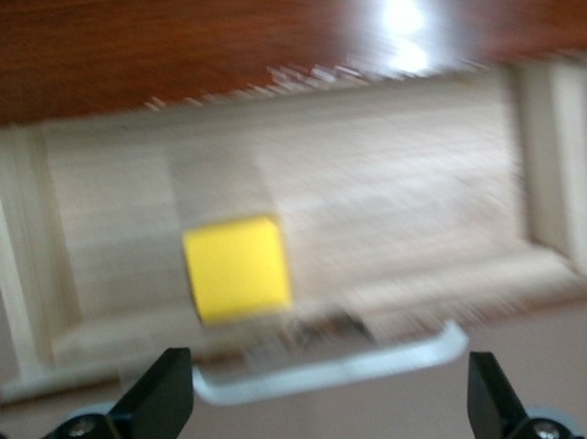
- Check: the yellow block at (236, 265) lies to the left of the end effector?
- yes
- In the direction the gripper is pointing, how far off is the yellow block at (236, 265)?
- 0.101 m
